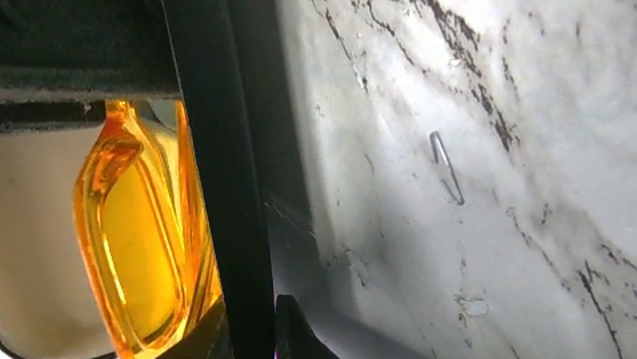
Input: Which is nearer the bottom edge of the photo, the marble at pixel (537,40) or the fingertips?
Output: the fingertips
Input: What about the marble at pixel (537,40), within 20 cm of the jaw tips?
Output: yes
